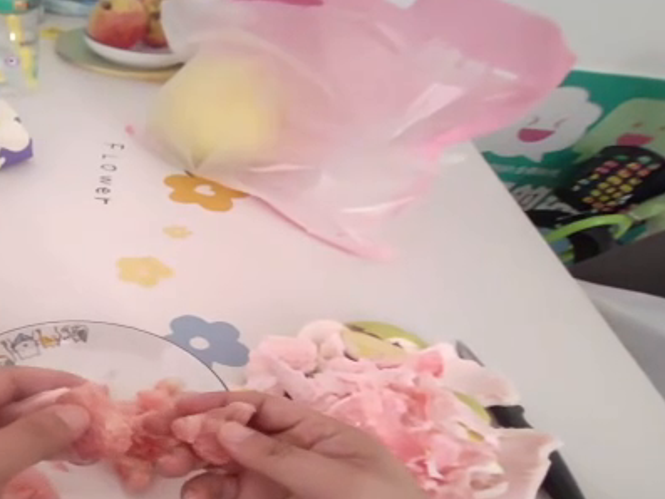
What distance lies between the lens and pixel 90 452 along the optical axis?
0.191m

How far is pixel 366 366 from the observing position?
385 millimetres

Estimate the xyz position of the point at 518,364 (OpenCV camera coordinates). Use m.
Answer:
(0.147, 0.131, 0.528)

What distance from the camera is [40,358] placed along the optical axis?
0.329 metres

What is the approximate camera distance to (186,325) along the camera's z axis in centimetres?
43.0

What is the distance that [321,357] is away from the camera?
390mm

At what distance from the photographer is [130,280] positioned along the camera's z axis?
45.4 centimetres

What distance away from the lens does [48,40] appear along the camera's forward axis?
87.4cm

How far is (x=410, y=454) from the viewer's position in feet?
1.057

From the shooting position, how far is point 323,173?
21.47 inches
